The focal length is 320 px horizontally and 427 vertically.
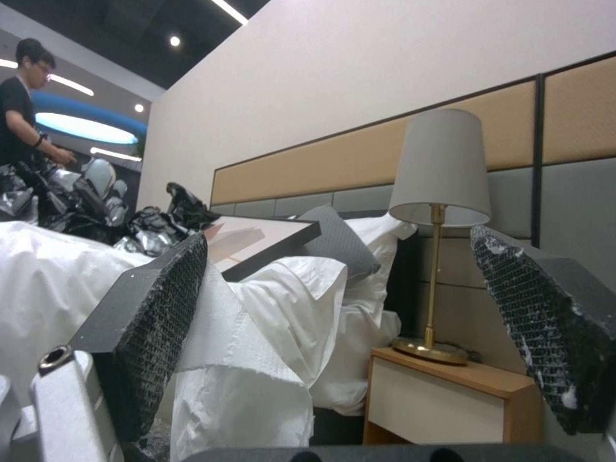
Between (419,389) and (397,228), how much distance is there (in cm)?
44.0

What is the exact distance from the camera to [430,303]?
0.96m

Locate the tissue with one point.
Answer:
[239, 384]

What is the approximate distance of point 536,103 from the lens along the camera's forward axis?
3.336ft

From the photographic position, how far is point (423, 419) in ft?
2.64

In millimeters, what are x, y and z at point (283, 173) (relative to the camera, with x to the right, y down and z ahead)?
(-131, -235, 1758)

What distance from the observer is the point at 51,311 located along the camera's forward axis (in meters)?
0.43

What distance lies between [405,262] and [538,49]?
27.73 inches

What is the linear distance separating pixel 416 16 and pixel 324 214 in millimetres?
883

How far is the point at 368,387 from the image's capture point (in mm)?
917

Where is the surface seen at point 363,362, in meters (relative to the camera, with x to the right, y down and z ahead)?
(0.161, 0.286, 0.921)

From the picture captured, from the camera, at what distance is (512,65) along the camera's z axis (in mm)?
1113

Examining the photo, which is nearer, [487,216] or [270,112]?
[487,216]

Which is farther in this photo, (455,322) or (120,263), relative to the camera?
(455,322)

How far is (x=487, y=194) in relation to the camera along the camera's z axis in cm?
93.8

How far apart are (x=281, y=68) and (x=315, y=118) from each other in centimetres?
49.2

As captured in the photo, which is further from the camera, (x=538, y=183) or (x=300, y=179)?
(x=300, y=179)

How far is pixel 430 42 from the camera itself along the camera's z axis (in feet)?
4.44
